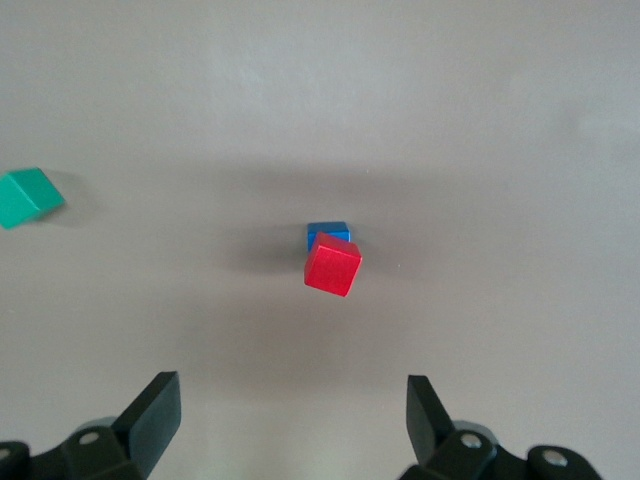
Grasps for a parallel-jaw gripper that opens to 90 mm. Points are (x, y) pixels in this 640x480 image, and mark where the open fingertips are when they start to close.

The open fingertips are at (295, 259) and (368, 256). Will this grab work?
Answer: Yes

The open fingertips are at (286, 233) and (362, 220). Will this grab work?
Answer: No

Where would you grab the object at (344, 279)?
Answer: [[294, 267], [367, 253]]

